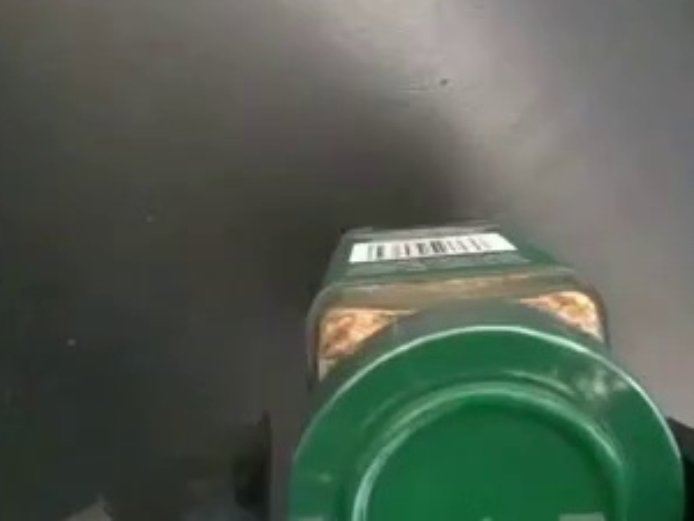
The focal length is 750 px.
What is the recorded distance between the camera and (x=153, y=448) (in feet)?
0.65

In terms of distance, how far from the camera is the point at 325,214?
18.7cm

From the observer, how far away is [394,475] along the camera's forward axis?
78mm

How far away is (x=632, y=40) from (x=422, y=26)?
5.0cm

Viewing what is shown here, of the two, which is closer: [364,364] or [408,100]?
[364,364]

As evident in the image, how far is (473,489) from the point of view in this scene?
0.256 feet

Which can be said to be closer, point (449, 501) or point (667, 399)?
point (449, 501)

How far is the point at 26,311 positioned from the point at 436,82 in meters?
0.12

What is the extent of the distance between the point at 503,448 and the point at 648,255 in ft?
0.41

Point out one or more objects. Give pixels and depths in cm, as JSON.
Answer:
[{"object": "green-lidded spice jar", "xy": [486, 499], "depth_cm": 7.8}]

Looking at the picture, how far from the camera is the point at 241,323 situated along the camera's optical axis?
0.19 meters

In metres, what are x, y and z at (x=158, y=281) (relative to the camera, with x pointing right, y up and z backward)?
(-0.047, -0.006, -0.191)

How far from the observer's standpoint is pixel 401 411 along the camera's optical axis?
78mm

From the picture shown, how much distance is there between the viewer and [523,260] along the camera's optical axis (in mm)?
111

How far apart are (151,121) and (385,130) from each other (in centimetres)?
5.6

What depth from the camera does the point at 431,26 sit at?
178 millimetres

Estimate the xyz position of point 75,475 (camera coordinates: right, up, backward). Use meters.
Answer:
(-0.073, -0.058, -0.201)

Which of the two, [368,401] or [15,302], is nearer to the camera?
[368,401]
